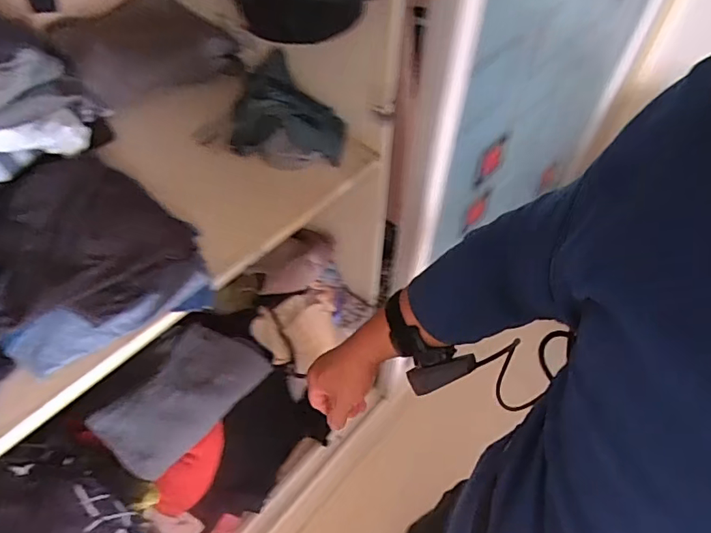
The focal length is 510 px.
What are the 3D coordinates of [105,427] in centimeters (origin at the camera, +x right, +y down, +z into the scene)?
(-42.9, 27.8, 89.9)

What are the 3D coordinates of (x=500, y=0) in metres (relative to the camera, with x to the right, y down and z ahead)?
(0.161, -0.293, 0.562)

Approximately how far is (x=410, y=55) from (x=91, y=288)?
1.630 ft

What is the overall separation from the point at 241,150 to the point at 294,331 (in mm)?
421

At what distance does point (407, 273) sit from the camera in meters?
1.030

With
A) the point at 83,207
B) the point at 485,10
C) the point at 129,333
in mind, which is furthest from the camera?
the point at 83,207

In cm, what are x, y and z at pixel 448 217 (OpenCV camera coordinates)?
(17.1, -8.9, 93.2)

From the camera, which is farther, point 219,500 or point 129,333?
point 219,500

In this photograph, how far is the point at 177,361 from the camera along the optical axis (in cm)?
98.5

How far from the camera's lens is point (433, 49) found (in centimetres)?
66.2

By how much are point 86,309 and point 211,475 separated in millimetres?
522

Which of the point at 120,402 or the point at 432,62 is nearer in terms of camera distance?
the point at 432,62

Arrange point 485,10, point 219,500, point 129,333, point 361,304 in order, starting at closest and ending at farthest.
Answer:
point 485,10
point 129,333
point 219,500
point 361,304

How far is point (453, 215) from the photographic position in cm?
92.9

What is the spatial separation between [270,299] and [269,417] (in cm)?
26.1

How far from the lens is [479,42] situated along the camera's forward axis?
581 millimetres

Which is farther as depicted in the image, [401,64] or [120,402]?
[120,402]

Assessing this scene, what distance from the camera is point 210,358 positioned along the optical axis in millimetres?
999

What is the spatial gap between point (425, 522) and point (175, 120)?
0.850 metres

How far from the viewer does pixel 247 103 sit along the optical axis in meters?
0.822

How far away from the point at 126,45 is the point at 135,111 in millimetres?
145

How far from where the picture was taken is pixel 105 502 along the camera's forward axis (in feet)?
2.617

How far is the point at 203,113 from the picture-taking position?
89.0 centimetres
